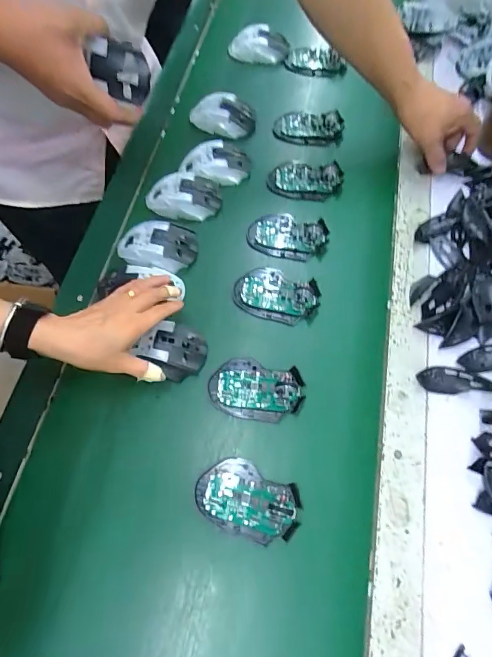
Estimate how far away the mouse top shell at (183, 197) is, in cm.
60.8
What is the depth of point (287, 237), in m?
0.562
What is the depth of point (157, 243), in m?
0.547
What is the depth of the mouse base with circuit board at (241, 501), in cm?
43.6
